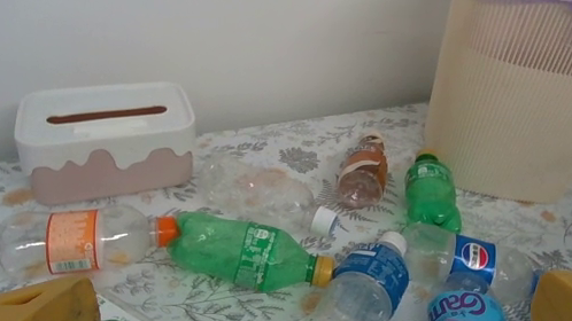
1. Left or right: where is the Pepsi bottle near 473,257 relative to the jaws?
Right
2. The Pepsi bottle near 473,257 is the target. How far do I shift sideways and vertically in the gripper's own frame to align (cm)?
Right by 16 centimeters, down by 24 centimeters
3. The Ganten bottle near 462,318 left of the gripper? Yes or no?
No
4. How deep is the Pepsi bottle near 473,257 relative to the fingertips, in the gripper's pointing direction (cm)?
29 centimeters
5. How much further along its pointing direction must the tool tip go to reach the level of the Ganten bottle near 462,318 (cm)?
22 centimeters
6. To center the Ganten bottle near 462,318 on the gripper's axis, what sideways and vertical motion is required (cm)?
Right by 13 centimeters, down by 25 centimeters
